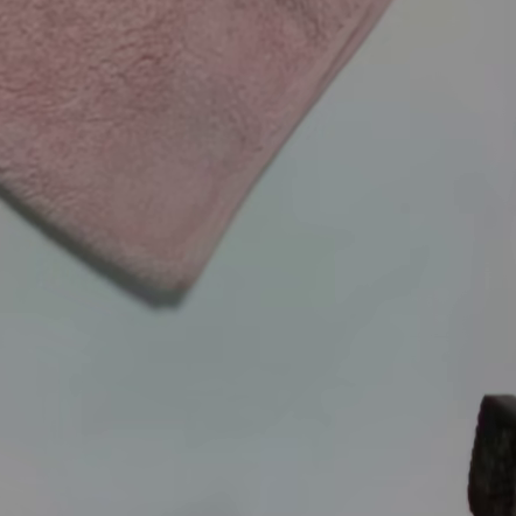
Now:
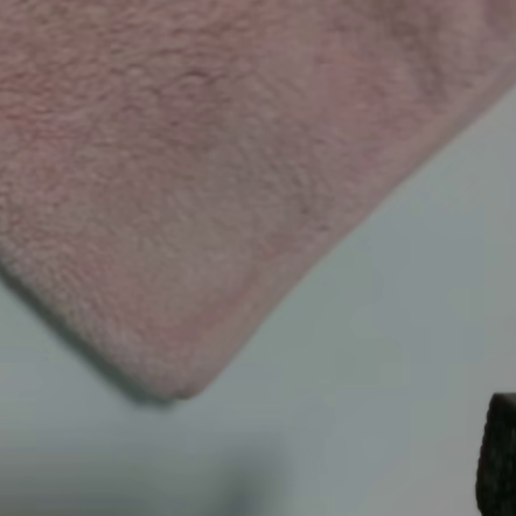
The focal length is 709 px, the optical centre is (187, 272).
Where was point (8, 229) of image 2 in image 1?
[42, 189]
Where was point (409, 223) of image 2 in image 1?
[320, 135]
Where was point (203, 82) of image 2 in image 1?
[153, 62]
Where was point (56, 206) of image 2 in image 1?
[71, 167]
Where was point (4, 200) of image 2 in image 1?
[36, 170]
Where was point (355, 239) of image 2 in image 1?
[284, 154]
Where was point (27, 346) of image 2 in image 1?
[70, 270]
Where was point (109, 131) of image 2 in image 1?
[96, 109]
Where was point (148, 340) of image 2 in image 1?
[152, 248]
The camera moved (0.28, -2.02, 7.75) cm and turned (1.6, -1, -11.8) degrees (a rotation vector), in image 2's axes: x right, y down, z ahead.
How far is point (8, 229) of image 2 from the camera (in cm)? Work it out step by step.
Same point in image 1: (42, 189)
Lens distortion: small
Without the rotation = (42, 189) rotated by (-1.6, 1, 11.8) degrees = (73, 183)
Shift in x = 73 - 8 = 65 px
Pixels from centre = 73 - 187 = -114 px
Depth = (focal length * move right - pixels from centre * move ahead) / shift = (709 * 0.28 - (-114) * 7.75) / 65 = (198.52 - (-883.5)) / 65 = 1082.02 / 65 = 16.6 cm
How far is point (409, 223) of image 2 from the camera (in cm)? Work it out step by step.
Same point in image 1: (320, 135)
Lens distortion: small
Without the rotation = (320, 135) rotated by (-1.6, 1, 11.8) degrees = (355, 186)
Shift in x = 355 - 409 = -54 px
Pixels from centre = 355 - 187 = 168 px
Depth = (focal length * move right - pixels from centre * move ahead) / shift = (709 * 0.28 - 168 * 7.75) / (-54) = (198.52 - 1302) / (-54) = -1103.48 / (-54) = 20.4 cm
